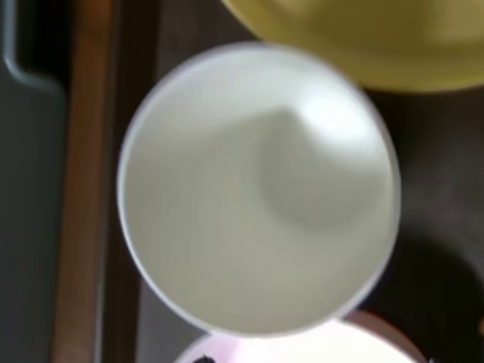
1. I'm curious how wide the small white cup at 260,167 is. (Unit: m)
0.077 m.
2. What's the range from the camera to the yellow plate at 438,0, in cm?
19.8 cm.
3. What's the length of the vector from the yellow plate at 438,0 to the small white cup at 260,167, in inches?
3.6 in.
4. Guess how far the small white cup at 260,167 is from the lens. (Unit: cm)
21.4 cm.
